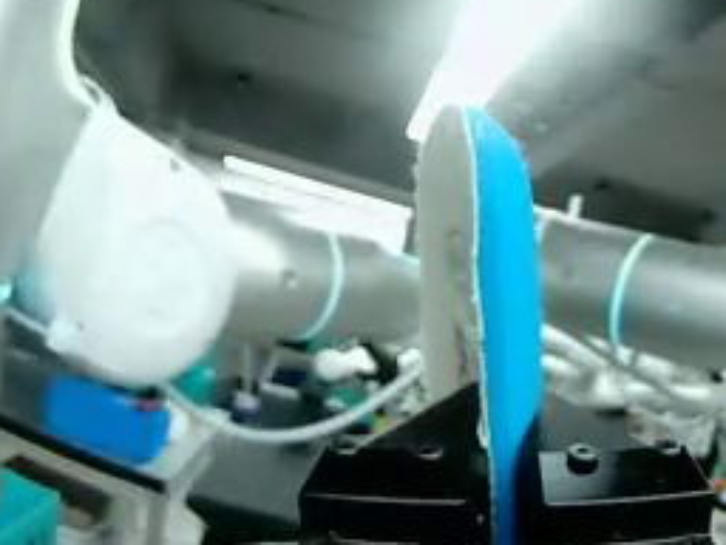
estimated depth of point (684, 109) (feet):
13
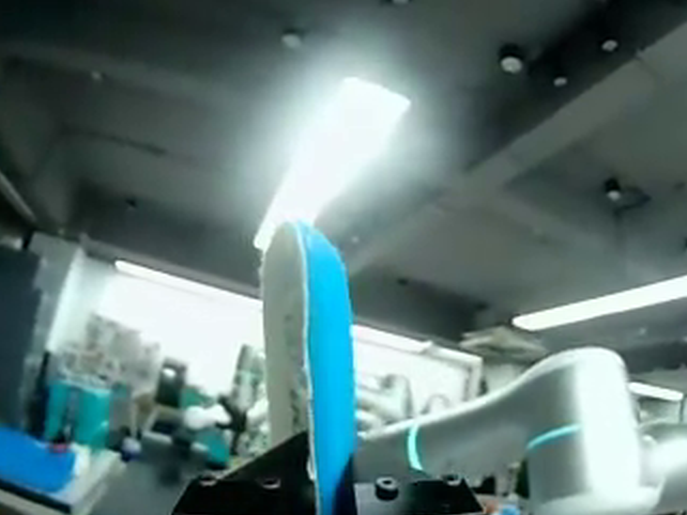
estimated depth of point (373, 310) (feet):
21
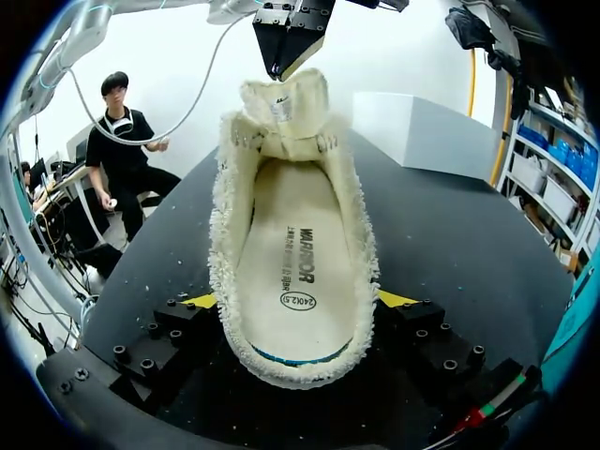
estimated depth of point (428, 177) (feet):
1
